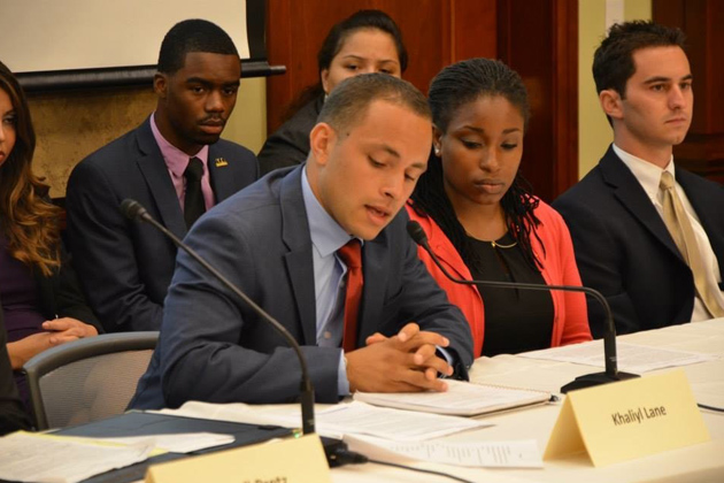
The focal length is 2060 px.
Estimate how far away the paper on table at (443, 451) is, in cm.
309.6
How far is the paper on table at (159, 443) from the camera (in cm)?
310.5
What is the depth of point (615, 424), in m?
3.192
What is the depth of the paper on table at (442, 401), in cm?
373.8
